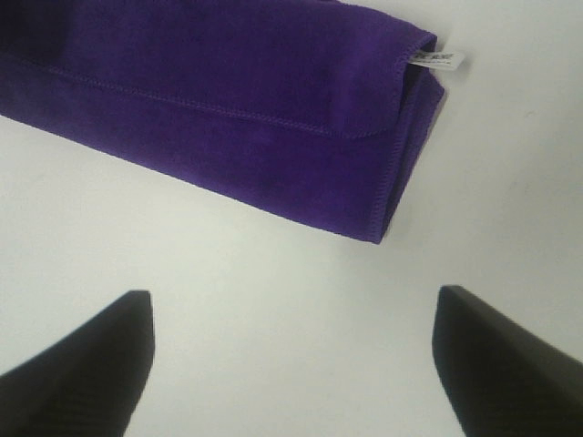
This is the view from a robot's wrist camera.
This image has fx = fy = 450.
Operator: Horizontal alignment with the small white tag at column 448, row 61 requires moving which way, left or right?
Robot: right
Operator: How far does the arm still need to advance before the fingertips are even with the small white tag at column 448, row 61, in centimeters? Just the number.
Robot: 16.4
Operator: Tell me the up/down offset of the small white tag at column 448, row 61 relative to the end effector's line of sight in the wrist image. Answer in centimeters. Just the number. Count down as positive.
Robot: -5.5
